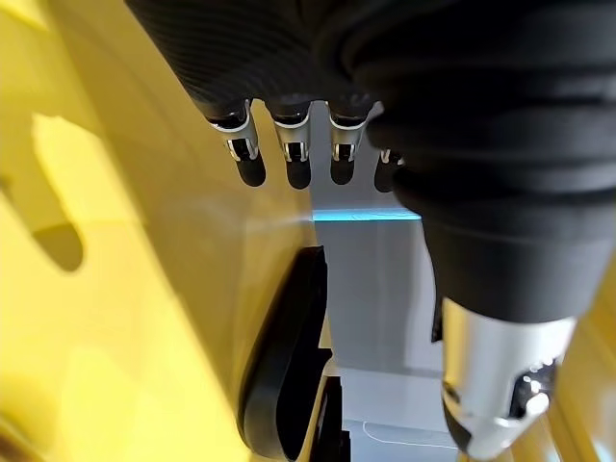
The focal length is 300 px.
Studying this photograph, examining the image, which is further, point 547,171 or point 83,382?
point 83,382

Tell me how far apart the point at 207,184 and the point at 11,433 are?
178 millimetres

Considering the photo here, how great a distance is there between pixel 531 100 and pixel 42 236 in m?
0.168

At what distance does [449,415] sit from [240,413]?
0.289 meters

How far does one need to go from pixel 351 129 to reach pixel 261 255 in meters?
0.225

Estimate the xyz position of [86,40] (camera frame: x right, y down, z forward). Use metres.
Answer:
(-0.106, -0.097, 0.139)

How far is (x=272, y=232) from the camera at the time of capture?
380mm

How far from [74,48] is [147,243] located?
100 mm

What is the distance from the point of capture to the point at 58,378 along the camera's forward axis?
136 millimetres

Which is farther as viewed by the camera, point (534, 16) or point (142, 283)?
point (142, 283)

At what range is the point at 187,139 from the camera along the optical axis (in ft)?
0.697

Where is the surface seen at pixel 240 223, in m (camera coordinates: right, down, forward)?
(-0.073, -0.024, 0.296)

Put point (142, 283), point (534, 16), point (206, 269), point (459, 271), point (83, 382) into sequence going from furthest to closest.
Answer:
point (206, 269), point (142, 283), point (83, 382), point (459, 271), point (534, 16)

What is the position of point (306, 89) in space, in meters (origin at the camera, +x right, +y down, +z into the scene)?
(-0.002, -0.044, 0.083)

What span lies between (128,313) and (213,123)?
4.64 inches

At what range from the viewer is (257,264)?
1.121 ft

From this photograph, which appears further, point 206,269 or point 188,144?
point 206,269

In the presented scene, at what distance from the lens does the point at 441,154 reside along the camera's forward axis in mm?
52

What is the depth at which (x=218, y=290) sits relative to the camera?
0.262 meters

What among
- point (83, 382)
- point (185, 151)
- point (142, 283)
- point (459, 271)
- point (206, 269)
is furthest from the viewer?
point (206, 269)

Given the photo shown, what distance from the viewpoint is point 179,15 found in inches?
2.68

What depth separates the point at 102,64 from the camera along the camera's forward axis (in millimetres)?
148

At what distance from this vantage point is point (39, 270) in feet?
0.415
